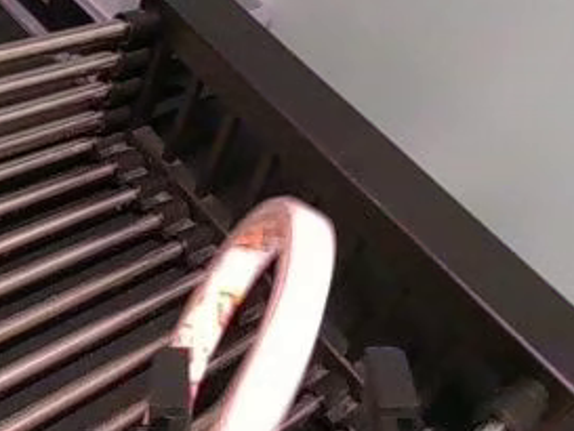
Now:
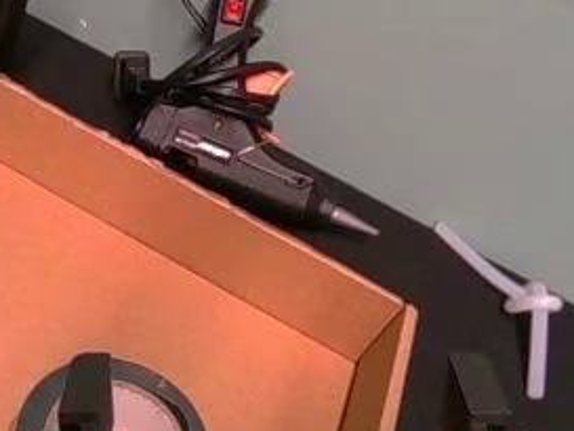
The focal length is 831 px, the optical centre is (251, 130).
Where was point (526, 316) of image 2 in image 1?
out of view
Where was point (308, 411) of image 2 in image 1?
out of view
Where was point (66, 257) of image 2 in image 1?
out of view
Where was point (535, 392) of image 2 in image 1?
out of view
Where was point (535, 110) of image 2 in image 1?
out of view
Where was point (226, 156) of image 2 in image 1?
out of view
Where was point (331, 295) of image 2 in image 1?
out of view
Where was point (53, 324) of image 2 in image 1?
out of view
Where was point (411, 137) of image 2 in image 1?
out of view
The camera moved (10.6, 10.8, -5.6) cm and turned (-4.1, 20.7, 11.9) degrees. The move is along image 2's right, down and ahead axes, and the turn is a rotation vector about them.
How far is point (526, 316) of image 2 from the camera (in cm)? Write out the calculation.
Match in image 1: out of view, so can't triangulate
Estimated depth ≈ 41.4 cm
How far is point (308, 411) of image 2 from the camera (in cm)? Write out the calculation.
Match in image 1: out of view, so can't triangulate
Estimated depth ≈ 32.0 cm
